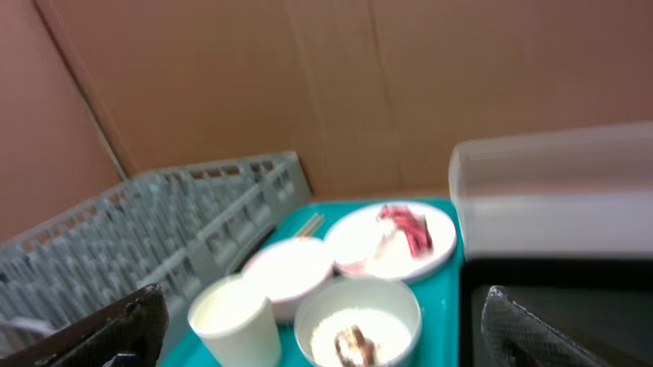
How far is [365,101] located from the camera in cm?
61.1

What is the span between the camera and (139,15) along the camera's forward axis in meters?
0.73

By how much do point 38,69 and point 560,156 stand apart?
1200 mm

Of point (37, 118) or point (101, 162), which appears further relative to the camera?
point (101, 162)

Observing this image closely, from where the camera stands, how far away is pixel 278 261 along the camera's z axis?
46.4 centimetres

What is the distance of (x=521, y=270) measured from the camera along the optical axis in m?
0.35

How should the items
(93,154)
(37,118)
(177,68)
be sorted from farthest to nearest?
1. (93,154)
2. (37,118)
3. (177,68)

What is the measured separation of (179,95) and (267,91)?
0.828ft

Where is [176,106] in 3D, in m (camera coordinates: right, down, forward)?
(-0.362, -0.185, 0.808)

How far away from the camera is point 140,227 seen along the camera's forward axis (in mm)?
738

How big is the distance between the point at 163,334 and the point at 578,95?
23.64 inches

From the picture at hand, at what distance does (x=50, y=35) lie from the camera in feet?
2.89

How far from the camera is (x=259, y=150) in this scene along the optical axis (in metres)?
0.76

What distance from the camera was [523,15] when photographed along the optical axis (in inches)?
18.40

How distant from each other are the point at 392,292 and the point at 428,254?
94 millimetres

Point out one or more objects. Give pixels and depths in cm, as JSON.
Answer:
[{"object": "scrap bowl", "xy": [359, 323], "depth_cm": 35.3}]

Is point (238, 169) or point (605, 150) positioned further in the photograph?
point (238, 169)

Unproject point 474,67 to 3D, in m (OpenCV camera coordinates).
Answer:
(0.238, -0.180, 0.519)
